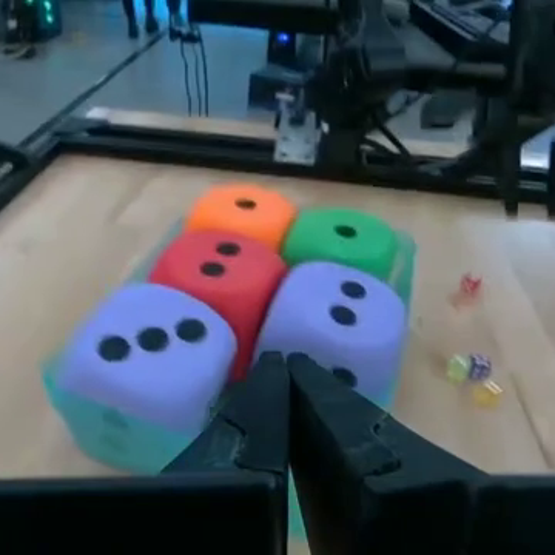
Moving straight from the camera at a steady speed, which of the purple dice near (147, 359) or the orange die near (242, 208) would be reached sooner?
the purple dice
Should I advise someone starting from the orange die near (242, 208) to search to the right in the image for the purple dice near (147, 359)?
no
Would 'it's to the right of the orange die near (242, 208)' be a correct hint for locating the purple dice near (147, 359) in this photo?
no
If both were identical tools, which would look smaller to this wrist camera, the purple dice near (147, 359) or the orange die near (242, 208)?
the orange die
